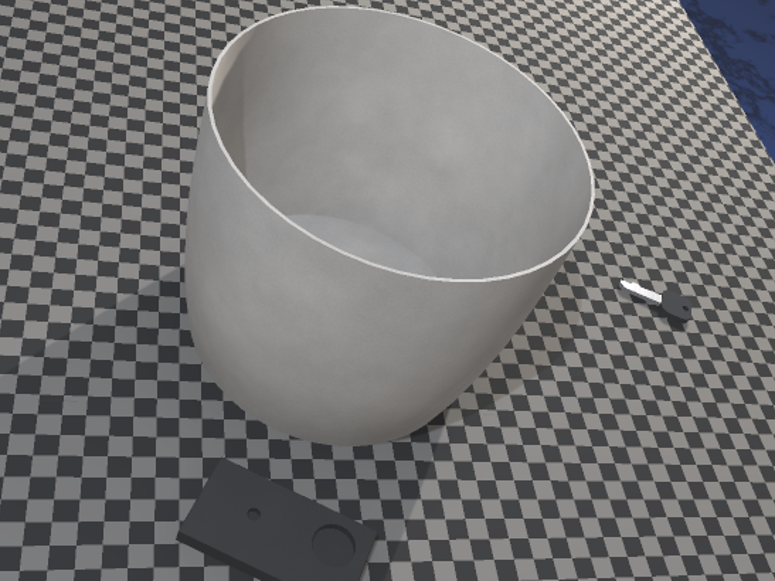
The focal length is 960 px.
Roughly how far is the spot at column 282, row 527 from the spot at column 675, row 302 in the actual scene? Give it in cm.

approx. 27.6 centimeters

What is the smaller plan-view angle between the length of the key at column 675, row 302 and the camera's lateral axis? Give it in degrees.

approx. 17°

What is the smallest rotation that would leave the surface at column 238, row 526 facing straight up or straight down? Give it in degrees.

approx. 0°

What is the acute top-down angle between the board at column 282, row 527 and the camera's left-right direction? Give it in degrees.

approx. 20°

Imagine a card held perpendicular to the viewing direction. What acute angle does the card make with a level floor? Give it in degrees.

approx. 44°

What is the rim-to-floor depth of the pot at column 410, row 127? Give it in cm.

approx. 12.3 centimeters

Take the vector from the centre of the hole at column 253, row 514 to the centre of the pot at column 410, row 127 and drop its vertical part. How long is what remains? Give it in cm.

approx. 11.3 centimeters

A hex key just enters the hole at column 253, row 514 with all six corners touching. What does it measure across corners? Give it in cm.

approx. 0.5 centimeters

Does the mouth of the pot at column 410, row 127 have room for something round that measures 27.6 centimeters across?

no

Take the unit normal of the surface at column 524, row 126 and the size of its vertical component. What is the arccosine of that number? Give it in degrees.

approx. 89°

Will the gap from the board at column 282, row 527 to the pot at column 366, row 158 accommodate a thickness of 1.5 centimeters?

yes

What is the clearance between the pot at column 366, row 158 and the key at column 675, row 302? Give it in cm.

approx. 10.8 centimeters

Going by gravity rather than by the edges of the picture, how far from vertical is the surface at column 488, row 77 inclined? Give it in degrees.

approx. 0°

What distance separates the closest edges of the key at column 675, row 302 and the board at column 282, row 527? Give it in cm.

approx. 22.6 centimeters

